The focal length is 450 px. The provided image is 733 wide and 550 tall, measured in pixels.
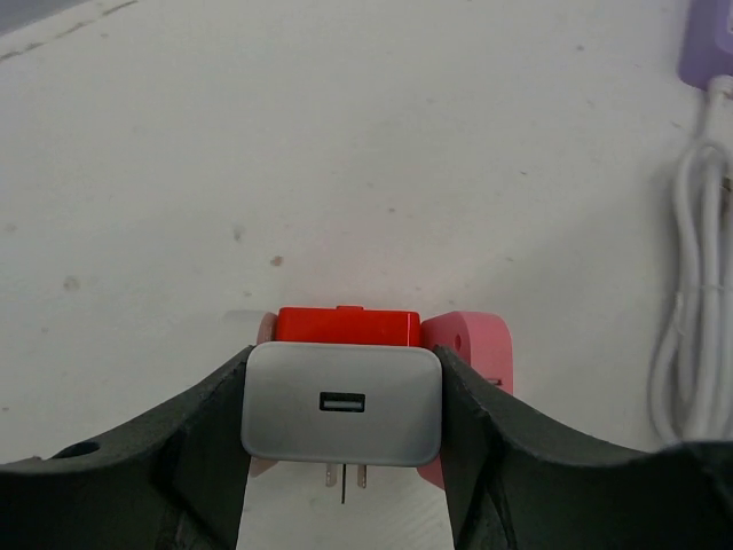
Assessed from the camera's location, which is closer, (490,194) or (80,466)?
(80,466)

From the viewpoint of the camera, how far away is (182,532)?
0.258 feet

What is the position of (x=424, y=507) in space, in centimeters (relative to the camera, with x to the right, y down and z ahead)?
(2.5, 11.5, 22.4)

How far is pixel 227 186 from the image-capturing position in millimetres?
254

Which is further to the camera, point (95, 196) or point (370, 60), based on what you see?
point (370, 60)

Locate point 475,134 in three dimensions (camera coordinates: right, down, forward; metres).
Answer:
(0.063, -0.089, 0.275)

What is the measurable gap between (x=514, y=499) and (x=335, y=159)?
0.745 ft

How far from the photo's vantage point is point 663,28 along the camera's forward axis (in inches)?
12.15

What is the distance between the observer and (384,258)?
252 millimetres

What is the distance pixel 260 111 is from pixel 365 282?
122 mm

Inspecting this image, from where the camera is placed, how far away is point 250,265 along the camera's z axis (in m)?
0.244

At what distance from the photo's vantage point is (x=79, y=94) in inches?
10.21

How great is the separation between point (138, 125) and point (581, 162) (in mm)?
269

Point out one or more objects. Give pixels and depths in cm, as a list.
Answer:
- red block (345,323): 17.9 cm
- grey USB charger plug (341,401): 11.8 cm

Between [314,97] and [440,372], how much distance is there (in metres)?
0.210

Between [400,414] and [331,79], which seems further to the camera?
[331,79]

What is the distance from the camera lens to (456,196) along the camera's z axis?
0.868 feet

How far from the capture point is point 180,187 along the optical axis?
0.251 metres
